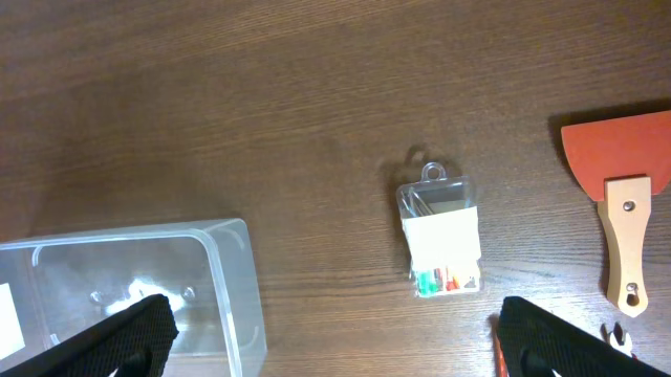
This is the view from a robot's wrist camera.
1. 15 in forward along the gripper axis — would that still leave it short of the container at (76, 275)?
Nope
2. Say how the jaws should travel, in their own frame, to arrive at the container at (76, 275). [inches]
Left by 12.2 in / down by 7.6 in / forward by 9.9 in
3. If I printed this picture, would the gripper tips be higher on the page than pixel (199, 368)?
Yep
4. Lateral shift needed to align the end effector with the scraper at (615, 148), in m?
Right by 0.245 m
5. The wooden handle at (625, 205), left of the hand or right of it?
Right
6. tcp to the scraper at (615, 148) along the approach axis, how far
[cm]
About 21.1 cm
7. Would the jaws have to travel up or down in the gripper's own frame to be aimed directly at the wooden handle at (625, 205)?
Down
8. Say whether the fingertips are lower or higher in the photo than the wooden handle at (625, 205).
Lower
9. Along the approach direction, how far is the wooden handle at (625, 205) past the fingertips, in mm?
About 196 mm
